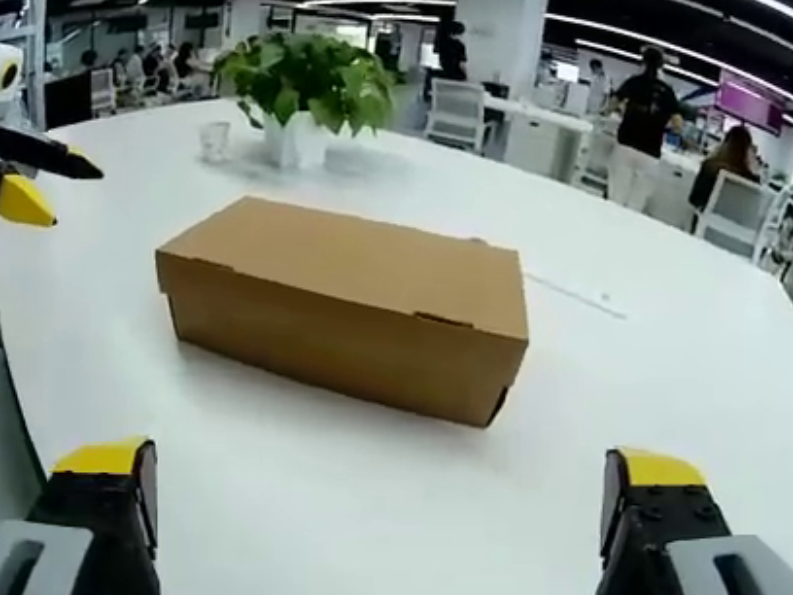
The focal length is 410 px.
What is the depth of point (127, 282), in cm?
41.7
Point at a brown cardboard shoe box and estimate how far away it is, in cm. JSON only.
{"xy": [391, 315], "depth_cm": 27.4}
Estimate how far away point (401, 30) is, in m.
5.51
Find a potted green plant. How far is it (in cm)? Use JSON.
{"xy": [302, 86], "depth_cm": 73.2}
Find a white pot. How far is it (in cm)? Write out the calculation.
Position in the image: (296, 144)
Edge pixels: (265, 140), (329, 140)
Apparent size = 329 - 265 = 64 px
True size ≈ 14.1 cm
Distance from the camera = focal length × true size / apparent size = 410 × 14.1 / 64 = 90.3 cm
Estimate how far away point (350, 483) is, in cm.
24.9
